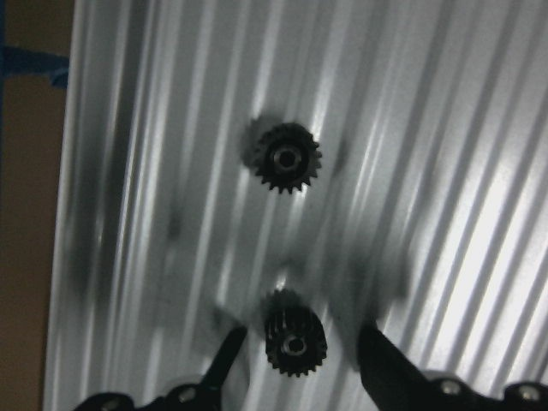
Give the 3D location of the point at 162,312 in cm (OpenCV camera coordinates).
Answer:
(-4.2, 3.9, 14.7)

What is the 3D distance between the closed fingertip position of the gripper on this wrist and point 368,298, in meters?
0.036

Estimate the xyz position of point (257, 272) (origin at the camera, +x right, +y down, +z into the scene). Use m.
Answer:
(-0.007, 0.024, 0.143)

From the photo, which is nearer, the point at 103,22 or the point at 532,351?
the point at 103,22

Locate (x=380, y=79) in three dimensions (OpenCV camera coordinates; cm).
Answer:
(3.4, -4.0, 12.8)

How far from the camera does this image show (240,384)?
137 millimetres

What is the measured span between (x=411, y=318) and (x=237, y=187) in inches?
3.16

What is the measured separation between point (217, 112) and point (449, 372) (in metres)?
0.130

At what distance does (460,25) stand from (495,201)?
5.9 centimetres

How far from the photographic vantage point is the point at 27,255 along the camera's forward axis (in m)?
0.143

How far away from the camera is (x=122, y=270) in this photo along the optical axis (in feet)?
0.468

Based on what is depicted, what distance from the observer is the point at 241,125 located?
0.430 feet

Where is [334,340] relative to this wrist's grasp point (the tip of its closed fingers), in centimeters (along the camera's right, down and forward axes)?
(1.0, -0.7, -1.0)

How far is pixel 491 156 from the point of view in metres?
0.133

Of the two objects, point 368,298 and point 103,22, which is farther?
point 368,298

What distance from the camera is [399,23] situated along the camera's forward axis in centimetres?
12.4

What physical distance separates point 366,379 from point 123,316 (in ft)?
0.310

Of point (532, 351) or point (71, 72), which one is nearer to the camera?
point (71, 72)

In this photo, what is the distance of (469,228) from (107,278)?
130 millimetres

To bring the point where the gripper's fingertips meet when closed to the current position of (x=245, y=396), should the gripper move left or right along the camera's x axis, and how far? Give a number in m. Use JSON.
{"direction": "left", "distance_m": 0.023}

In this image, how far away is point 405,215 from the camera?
138mm

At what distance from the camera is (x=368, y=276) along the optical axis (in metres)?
0.144

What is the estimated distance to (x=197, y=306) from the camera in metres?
0.146

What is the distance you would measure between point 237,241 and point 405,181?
0.061 m
